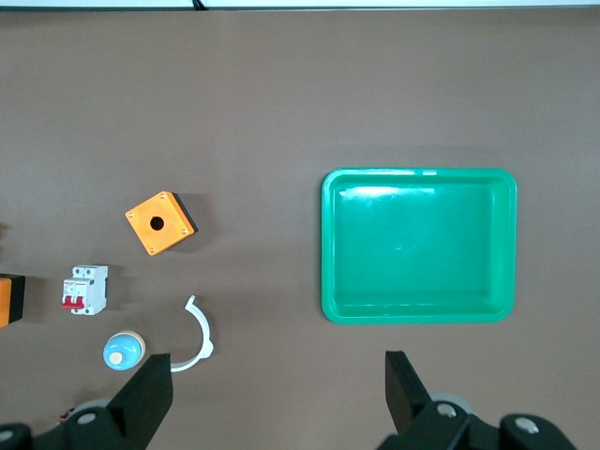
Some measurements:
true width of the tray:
13.0 inches
